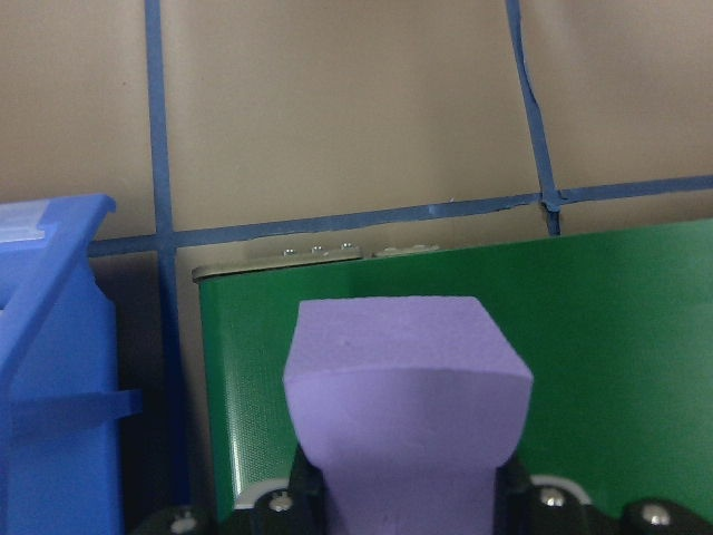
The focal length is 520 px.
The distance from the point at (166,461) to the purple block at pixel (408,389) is 219 millimeters.
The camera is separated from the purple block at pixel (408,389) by 122 millimeters.
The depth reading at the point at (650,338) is 245 millimeters.
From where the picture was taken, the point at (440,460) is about 123 millimeters away.
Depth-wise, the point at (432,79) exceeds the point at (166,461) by 50 millimeters.
